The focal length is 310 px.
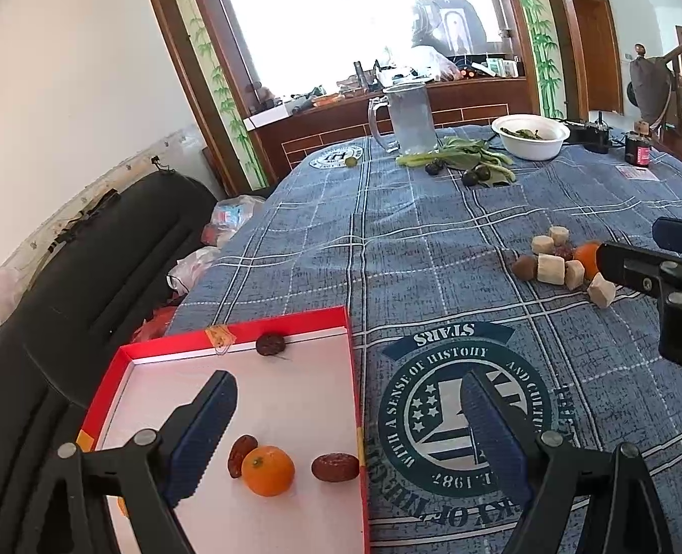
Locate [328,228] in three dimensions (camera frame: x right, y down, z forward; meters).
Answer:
(-0.017, -0.065, 0.411)

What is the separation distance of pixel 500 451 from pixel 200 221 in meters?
1.283

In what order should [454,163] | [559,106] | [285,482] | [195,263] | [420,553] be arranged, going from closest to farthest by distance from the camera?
[420,553], [285,482], [454,163], [195,263], [559,106]

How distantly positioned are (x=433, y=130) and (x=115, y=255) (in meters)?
0.988

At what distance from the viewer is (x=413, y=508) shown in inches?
5.38

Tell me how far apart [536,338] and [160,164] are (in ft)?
4.557

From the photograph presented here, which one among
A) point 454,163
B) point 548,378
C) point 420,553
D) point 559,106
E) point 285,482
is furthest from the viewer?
point 559,106

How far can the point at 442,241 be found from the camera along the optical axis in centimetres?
32.2

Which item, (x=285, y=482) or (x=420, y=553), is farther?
(x=285, y=482)

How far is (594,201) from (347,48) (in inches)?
47.97

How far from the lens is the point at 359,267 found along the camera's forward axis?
0.331m

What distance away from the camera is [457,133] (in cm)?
60.4

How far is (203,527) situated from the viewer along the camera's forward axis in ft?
0.456

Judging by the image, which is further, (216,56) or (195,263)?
(216,56)

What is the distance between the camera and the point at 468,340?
0.220 m

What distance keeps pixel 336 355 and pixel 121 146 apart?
1.429 m

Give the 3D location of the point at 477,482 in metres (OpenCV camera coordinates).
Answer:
(0.078, 0.118, 0.137)

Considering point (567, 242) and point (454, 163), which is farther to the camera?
point (454, 163)

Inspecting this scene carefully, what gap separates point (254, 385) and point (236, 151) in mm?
1512

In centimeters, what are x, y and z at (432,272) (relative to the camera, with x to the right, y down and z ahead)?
(9.0, -0.5, 29.4)

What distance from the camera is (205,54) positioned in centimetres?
112.2

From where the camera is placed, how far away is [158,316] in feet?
2.400

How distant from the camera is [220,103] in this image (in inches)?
51.08
